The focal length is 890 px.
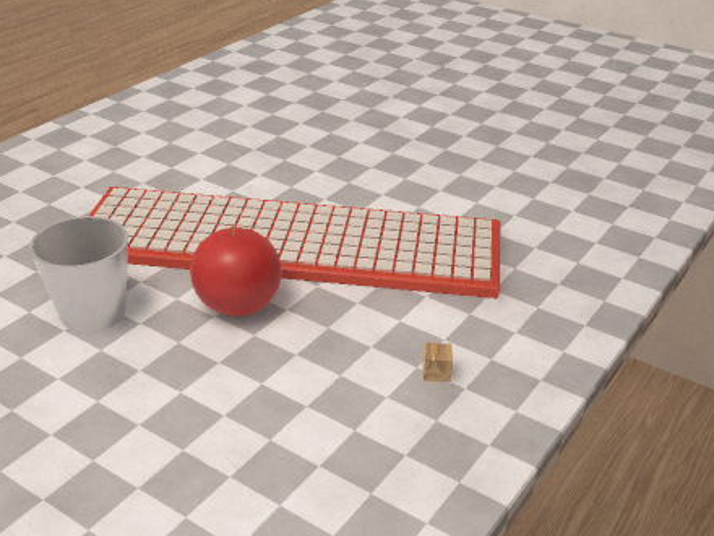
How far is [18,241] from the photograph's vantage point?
0.93 metres

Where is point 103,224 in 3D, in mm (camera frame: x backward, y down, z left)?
(-818, -39, 232)

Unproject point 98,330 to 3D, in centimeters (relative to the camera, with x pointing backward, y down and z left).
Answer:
(-80.5, 5.7, 23.4)

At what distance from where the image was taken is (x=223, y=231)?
0.81 meters

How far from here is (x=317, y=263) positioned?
2.883 feet

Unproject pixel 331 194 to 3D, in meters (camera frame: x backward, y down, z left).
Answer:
(-1.024, -0.084, 0.029)

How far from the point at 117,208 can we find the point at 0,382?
0.27m

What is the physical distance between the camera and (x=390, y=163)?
109.1cm

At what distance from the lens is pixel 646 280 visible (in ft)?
2.92

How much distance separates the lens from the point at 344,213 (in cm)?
95.5

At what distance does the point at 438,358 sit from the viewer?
0.75 m

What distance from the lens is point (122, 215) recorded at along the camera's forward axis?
94.4 centimetres

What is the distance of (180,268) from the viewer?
0.89 metres
